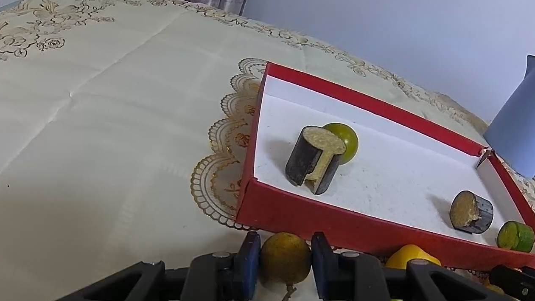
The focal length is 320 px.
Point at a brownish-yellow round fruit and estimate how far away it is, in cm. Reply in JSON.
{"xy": [284, 254], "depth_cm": 13.1}
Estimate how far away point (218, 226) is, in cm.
17.4
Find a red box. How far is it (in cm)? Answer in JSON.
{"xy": [275, 206], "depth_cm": 16.9}
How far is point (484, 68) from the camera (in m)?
0.965
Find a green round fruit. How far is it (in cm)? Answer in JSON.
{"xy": [341, 129], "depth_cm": 24.5}
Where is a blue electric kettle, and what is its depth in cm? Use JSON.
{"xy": [527, 131], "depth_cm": 48.0}
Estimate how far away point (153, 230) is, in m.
0.154
